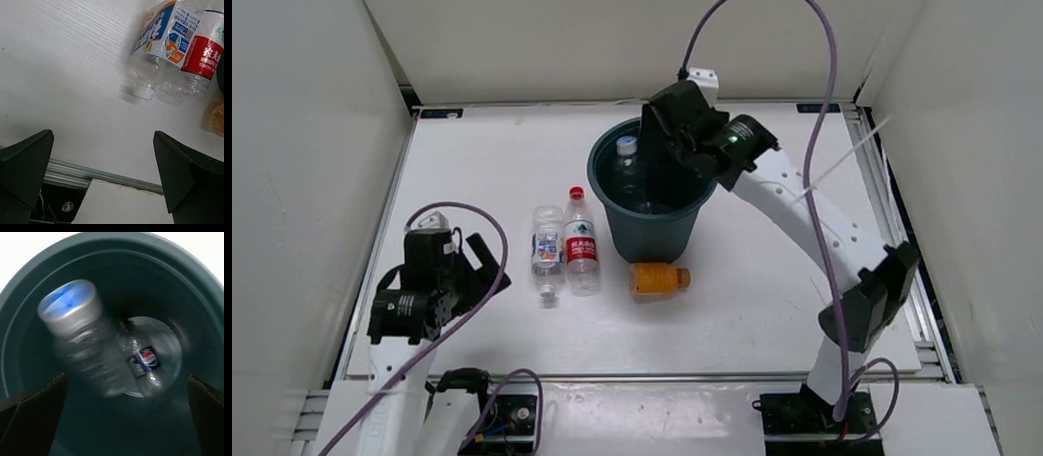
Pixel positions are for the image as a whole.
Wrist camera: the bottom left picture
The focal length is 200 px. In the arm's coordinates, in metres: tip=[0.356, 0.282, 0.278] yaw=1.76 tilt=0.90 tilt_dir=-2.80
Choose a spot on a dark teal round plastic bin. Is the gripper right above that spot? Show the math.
Dark teal round plastic bin: pixel (217, 308)
Going straight down, the gripper lands at: (155, 366)
Gap right in the image ≈ 0.068 m
Gap up in the image ≈ 0.056 m
Image right, in the arm's axes = (cos(yaw), sin(yaw)) = (cos(1.76), sin(1.76)) = (-0.188, 0.982)
Image up, in the arm's axes = (-sin(yaw), cos(yaw)) = (-0.982, -0.188)
Move = gap right * image right + gap up * image up = 0.068 * (-0.188, 0.982) + 0.056 * (-0.982, -0.188) = (-0.068, 0.056) m
New position = tip + move = (0.356, 0.282) + (-0.068, 0.056) = (0.288, 0.338) m
Distance to move = sqrt((-0.068)^2 + 0.056^2) = 0.088 m
Lined up (within 0.02 m)? 0.088 >= 0.02, so no
